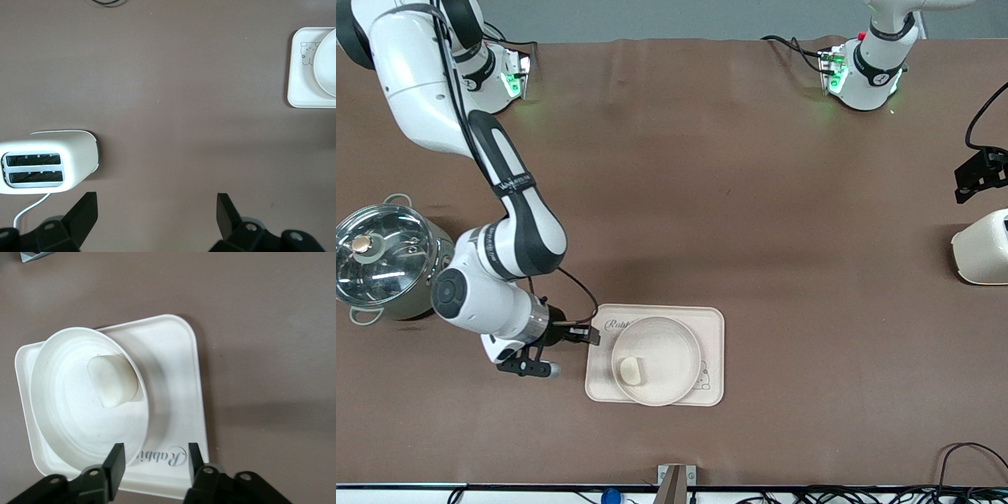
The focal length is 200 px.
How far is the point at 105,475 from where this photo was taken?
4.62 inches

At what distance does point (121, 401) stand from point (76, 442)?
0.134 meters

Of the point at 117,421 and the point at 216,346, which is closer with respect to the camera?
the point at 216,346

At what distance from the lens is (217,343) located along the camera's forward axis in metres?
0.218

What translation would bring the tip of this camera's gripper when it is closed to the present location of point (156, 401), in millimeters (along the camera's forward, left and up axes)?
(88, 5, 31)

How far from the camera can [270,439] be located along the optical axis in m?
0.210

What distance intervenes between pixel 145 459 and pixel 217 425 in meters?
0.110

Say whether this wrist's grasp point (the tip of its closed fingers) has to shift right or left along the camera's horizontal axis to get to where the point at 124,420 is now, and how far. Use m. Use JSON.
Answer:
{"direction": "left", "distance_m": 0.049}

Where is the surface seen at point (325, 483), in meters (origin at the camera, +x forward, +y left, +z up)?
(0.197, -0.152, -0.102)

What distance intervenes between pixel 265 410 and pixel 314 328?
0.292ft

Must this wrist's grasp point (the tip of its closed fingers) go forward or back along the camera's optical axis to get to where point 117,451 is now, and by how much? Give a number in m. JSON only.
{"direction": "back", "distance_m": 0.022}

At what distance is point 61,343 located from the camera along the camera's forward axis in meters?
0.277

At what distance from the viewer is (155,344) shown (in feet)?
0.792

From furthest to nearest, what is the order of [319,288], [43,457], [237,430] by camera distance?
[43,457], [237,430], [319,288]

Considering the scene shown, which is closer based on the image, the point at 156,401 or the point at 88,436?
the point at 156,401

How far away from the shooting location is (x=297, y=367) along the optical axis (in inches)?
7.58

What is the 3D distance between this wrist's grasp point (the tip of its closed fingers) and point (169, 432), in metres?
0.088

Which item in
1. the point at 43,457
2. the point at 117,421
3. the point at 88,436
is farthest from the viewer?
the point at 43,457

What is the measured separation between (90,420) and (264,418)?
231 mm

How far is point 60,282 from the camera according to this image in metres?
0.289

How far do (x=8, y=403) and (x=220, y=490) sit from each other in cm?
42.5

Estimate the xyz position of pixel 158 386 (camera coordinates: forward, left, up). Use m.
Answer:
(0.248, 0.013, -0.010)

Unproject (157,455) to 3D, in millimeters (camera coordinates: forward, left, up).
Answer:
(261, 16, -99)

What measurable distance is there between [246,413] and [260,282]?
13.2 cm

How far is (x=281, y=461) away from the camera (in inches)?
8.21

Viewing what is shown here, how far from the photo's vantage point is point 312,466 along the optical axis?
7.82 inches
